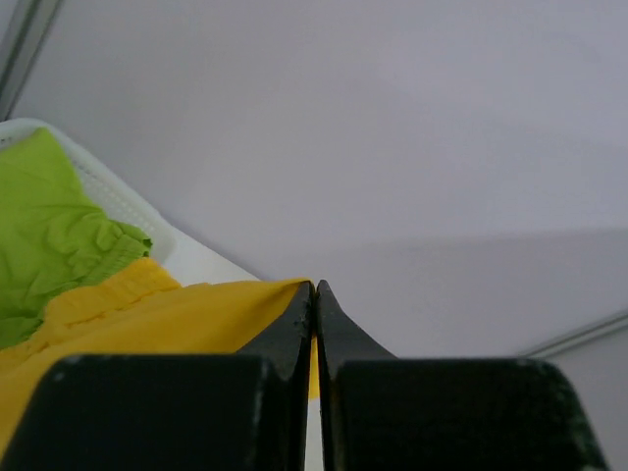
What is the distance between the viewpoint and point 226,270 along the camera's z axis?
741 mm

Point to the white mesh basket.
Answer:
[119, 202]

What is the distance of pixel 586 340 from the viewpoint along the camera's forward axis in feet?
2.875

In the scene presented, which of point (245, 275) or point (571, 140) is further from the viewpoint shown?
point (245, 275)

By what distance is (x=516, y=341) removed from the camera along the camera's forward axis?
93.9 centimetres

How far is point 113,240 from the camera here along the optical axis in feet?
1.712

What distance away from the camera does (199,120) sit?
56.0cm

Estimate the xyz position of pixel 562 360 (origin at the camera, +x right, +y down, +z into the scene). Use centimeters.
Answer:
(58.9, 29.3, 89.0)

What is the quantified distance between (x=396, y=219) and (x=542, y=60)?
1.030 feet

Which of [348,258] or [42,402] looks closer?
[42,402]

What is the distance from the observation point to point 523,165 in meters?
0.599

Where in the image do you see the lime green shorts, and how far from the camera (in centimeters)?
(48,235), 49.1 centimeters

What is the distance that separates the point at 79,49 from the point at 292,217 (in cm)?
38.9

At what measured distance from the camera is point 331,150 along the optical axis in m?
0.591

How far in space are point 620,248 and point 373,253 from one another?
470 millimetres

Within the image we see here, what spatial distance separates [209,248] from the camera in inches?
29.40

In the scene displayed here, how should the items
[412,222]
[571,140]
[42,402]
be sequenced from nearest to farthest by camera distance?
[42,402]
[571,140]
[412,222]

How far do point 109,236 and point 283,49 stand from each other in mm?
343

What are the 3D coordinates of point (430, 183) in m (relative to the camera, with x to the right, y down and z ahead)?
(0.191, -0.089, 0.627)
